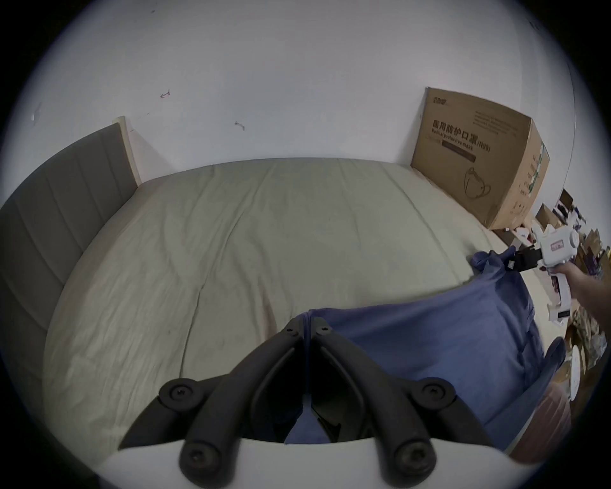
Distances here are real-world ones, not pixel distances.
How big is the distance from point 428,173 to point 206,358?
1.108 m

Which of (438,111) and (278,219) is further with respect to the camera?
(438,111)

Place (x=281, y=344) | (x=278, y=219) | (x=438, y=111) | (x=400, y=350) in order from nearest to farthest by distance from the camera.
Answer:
(x=281, y=344), (x=400, y=350), (x=278, y=219), (x=438, y=111)

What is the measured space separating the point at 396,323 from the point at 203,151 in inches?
36.30

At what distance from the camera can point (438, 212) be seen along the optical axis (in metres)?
0.492

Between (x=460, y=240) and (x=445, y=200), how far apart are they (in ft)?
0.935

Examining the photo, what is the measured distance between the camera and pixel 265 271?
0.296 metres

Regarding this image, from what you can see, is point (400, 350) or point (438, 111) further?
point (438, 111)

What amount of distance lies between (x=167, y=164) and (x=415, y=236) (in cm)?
104.3

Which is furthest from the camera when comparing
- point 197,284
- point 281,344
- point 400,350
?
point 197,284

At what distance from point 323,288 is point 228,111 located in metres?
0.784

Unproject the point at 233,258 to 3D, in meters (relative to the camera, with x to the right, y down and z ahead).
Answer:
(-0.131, 0.025, 0.312)

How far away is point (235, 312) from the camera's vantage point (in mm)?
238

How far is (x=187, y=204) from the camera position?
0.452m

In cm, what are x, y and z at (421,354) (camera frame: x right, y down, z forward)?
(15.7, 14.9, 18.4)

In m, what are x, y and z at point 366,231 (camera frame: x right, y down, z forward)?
(0.134, -0.030, 0.386)

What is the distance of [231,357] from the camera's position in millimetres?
191

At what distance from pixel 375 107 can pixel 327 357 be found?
97.3 centimetres

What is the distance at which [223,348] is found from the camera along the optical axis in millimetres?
198

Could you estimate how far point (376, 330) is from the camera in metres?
0.210

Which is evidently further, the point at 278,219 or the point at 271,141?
the point at 271,141

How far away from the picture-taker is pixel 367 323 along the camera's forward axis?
0.714ft

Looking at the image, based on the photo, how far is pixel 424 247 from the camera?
1.175 ft
